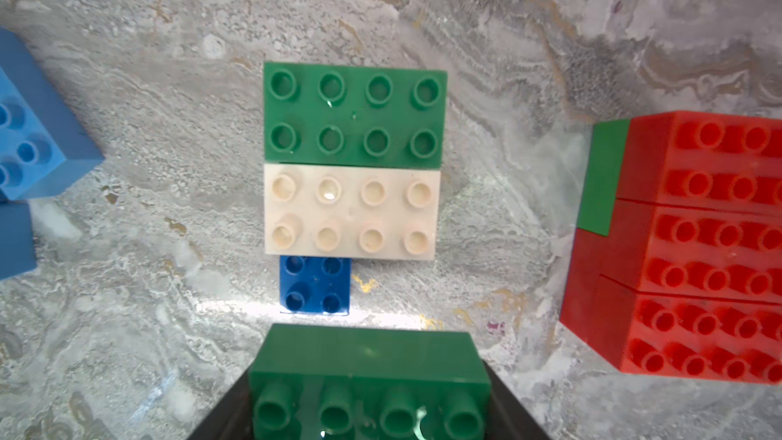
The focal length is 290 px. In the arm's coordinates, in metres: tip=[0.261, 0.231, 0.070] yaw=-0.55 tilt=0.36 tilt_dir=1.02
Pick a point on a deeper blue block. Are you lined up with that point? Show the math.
Deeper blue block: pixel (315, 279)
Where the gripper would land: (365, 377)
Offset right in the picture ~ -0.023 m
Offset up in the picture ~ 0.018 m
Picture right, in the arm's axes = (cos(yaw), sin(yaw)) = (cos(-0.55), sin(-0.55)) = (0.853, -0.523)
Picture up, in the arm's axes = (-sin(yaw), cos(yaw)) = (0.523, 0.853)
Move = offset right * picture right + offset up * picture up = -0.023 * (0.853, -0.523) + 0.018 * (0.523, 0.853) = (-0.010, 0.027) m
Goal = tip + move = (0.261, 0.231) + (-0.010, 0.027) = (0.251, 0.258) m
Distance to move = sqrt((-0.010)**2 + 0.027**2) = 0.029 m
Lined up (within 0.02 m)? 0.029 >= 0.02, so no
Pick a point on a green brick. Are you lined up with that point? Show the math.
Green brick: pixel (347, 116)
Where the gripper would land: (365, 377)
Offset right in the picture ~ -0.007 m
Offset up in the picture ~ 0.080 m
Picture right, in the arm's axes = (cos(yaw), sin(yaw)) = (cos(-0.55), sin(-0.55)) = (0.853, -0.523)
Picture up, in the arm's axes = (-sin(yaw), cos(yaw)) = (0.523, 0.853)
Move = offset right * picture right + offset up * picture up = -0.007 * (0.853, -0.523) + 0.080 * (0.523, 0.853) = (0.036, 0.072) m
Goal = tip + move = (0.261, 0.231) + (0.036, 0.072) = (0.297, 0.303) m
Distance to move = sqrt(0.036**2 + 0.072**2) = 0.080 m
Lined up (within 0.02 m)? 0.080 >= 0.02, so no
